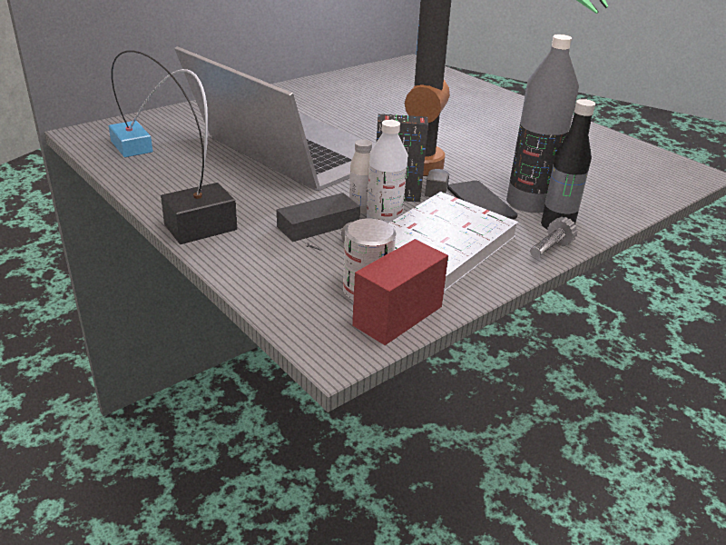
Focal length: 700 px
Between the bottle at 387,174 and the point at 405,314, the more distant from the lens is the bottle at 387,174.
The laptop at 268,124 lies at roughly 1.30 metres from the camera.
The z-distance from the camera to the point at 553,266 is 1.16 metres.
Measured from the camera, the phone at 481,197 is 1.33 metres away.
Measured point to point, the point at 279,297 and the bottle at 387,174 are 0.29 metres apart.
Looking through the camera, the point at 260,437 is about 1.95 metres away.
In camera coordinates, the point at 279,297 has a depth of 1.05 metres.
